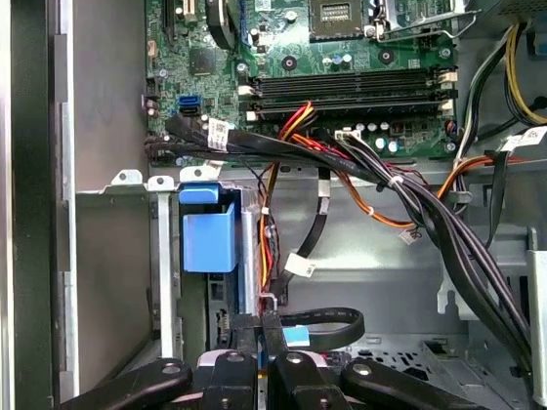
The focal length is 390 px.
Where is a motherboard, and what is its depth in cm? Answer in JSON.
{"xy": [264, 28], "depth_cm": 31.3}
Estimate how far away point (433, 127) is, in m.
0.294
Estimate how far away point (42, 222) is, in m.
0.168
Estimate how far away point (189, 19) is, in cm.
31.8
